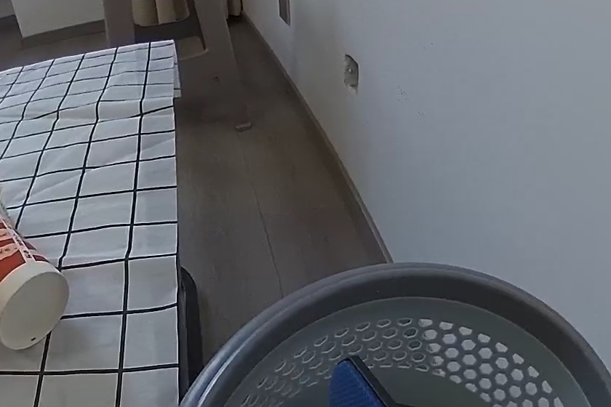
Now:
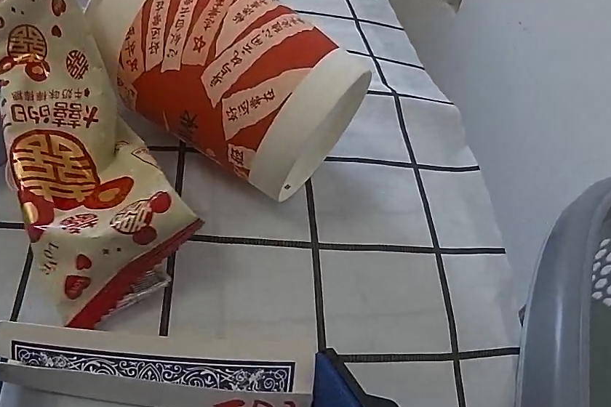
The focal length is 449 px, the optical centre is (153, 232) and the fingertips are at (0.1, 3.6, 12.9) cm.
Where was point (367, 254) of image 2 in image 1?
[71, 376]
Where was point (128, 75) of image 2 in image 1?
out of view
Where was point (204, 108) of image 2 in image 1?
out of view
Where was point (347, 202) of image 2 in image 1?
[70, 344]
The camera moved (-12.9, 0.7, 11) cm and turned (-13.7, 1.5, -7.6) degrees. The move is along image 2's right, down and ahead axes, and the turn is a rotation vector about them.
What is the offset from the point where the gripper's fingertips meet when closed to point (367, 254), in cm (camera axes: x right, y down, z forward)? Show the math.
Same point in image 1: (71, 376)
Lens distortion: too large to triangulate
Estimated depth ≈ 13.7 cm
Right of the camera ≈ 7.1 cm
Down from the camera ≈ 0.7 cm
Offset = (right, down, depth) - fingertips = (7.1, 0.7, 13.7) - (0.1, 3.6, 12.9) = (7.0, -2.9, 0.8) cm
Between the fingers? no
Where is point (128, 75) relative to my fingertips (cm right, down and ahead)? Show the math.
Same point in image 1: out of view, so can't triangulate
Estimated depth ≈ 13.5 cm
Right of the camera ≈ -0.8 cm
Down from the camera ≈ -5.0 cm
Offset = (right, down, depth) - fingertips = (-0.8, -5.0, 13.5) - (0.1, 3.6, 12.9) = (-0.9, -8.6, 0.6) cm
Between the fingers? no
